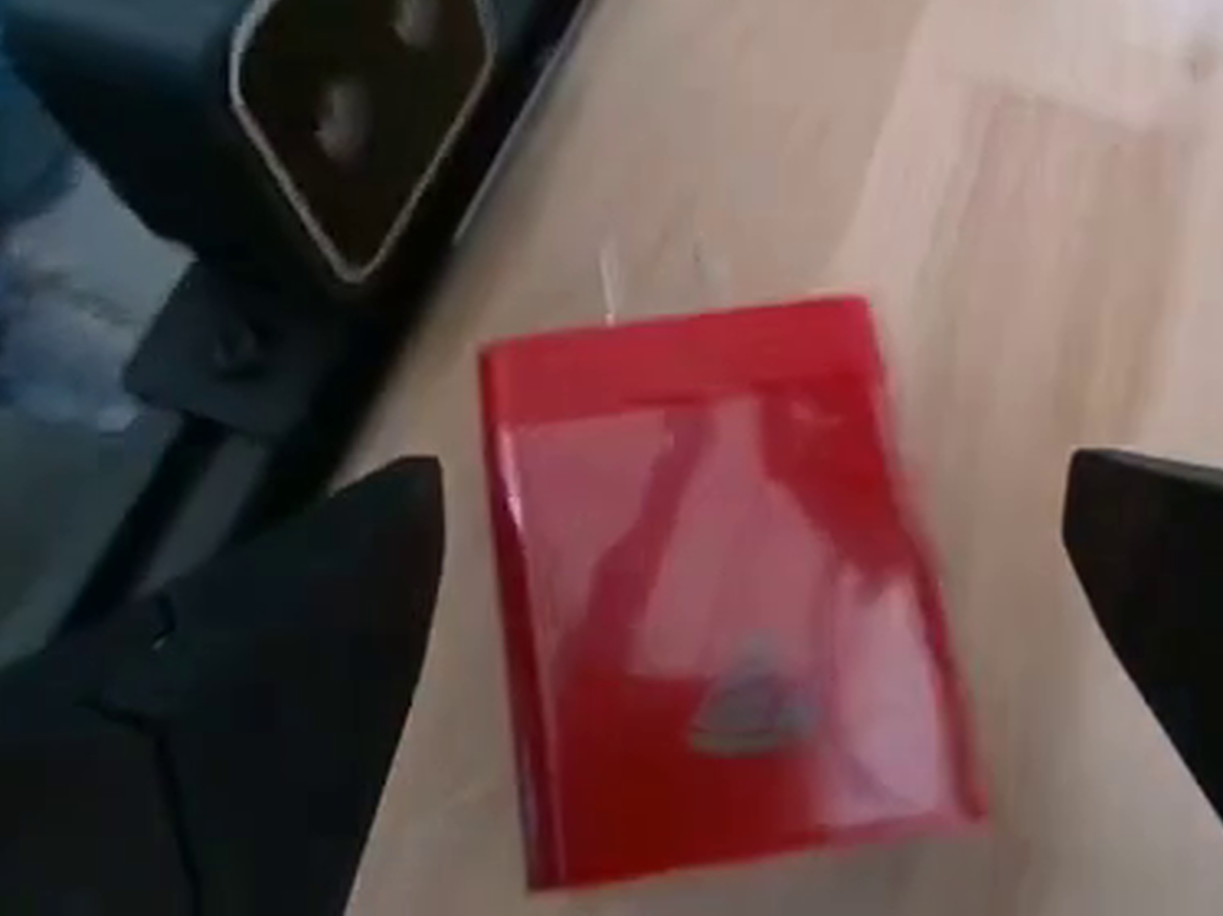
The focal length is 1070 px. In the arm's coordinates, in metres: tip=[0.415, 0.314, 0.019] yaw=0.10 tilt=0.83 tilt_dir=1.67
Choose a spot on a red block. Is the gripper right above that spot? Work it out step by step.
Red block: at (724, 580)
Going straight down, the gripper lands at: (769, 514)
Offset right in the image ≈ -0.005 m
Offset up in the image ≈ -0.007 m
Image right, in the arm's axes = (cos(yaw), sin(yaw)) = (cos(0.10), sin(0.10)) = (0.995, 0.100)
Image up, in the arm's axes = (-sin(yaw), cos(yaw)) = (-0.100, 0.995)
Move = offset right × image right + offset up × image up = -0.005 × (0.995, 0.100) + (-0.007) × (-0.100, 0.995) = (-0.004, -0.007) m
Goal = tip + move = (0.415, 0.314) + (-0.004, -0.007) = (0.411, 0.307) m
Distance to move = √((-0.004)² + (-0.007)²) = 0.008 m
Lined up (within 0.02 m)? 0.008 < 0.02, so yes
